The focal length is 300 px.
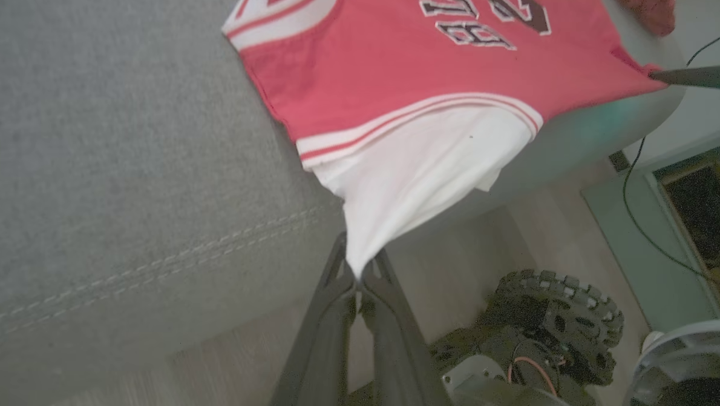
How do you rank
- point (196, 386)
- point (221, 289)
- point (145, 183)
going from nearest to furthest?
point (145, 183), point (221, 289), point (196, 386)

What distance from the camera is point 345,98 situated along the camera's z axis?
0.562ft

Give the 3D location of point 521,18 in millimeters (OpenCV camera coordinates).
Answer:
(151, -173, 267)

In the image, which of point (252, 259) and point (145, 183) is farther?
point (252, 259)

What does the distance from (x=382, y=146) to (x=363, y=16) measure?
0.11 meters

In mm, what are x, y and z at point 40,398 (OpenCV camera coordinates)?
(-165, 102, 141)

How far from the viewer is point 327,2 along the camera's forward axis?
18.4cm

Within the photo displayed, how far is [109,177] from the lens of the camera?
132mm

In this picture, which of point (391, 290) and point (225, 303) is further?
point (225, 303)

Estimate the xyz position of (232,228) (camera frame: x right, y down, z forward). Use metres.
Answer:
(-0.069, 0.014, 0.160)

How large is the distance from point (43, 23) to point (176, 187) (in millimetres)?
101

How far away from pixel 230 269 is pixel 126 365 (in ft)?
0.25

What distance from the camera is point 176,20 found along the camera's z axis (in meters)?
0.15

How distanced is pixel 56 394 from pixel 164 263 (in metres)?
0.09

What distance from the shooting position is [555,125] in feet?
0.95

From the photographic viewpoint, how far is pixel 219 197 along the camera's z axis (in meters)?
0.15

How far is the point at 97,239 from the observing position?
0.13 meters

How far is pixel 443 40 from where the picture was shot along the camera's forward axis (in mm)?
208

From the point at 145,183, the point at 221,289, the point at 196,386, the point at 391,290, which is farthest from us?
the point at 196,386

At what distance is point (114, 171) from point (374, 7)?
0.19 m

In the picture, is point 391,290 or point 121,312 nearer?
point 391,290

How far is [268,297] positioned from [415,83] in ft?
0.54

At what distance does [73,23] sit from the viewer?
132 mm
